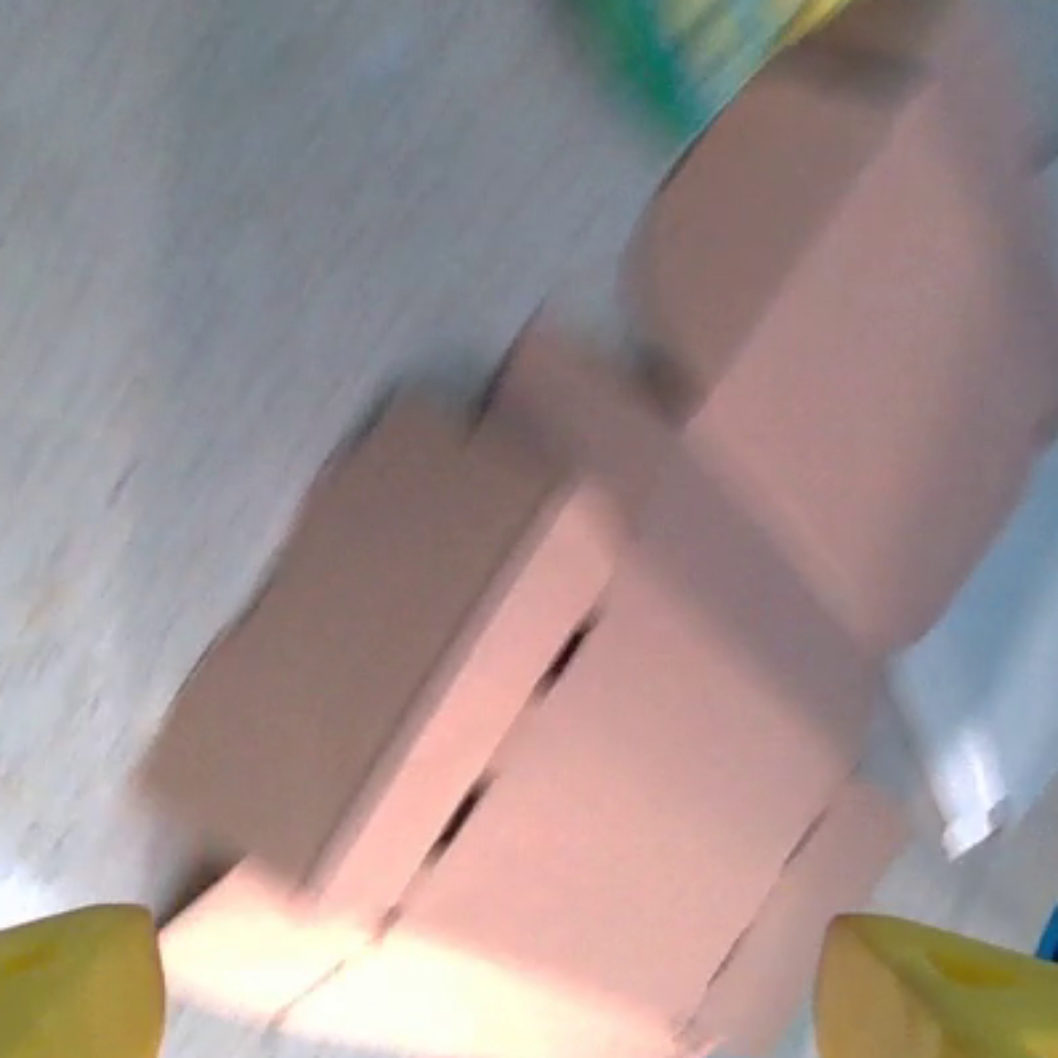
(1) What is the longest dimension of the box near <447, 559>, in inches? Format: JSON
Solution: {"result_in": 3.9}
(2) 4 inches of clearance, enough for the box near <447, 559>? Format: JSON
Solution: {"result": true}
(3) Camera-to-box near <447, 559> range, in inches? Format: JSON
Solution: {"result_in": 8.3}
